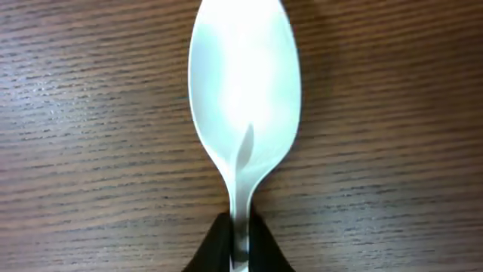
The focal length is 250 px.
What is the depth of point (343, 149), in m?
0.092
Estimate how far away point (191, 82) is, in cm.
8.1
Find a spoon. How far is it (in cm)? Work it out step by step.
Location: (244, 71)
Edges: (198, 135), (295, 135)
Apparent span = 295 - 198 = 97 px
Physical span ~ 3.2 cm
Depth = focal length * physical span / apparent span = 250 * 3.2 / 97 = 8.2 cm
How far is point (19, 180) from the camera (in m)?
0.095
